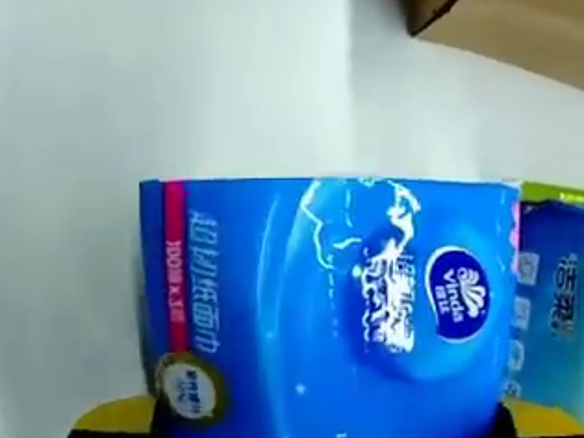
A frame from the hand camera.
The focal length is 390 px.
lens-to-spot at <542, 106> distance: 153 mm
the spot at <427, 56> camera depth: 146 mm
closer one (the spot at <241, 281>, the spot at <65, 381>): the spot at <241, 281>
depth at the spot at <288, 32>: 140 mm
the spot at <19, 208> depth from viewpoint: 127 mm
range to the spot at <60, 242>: 129 mm
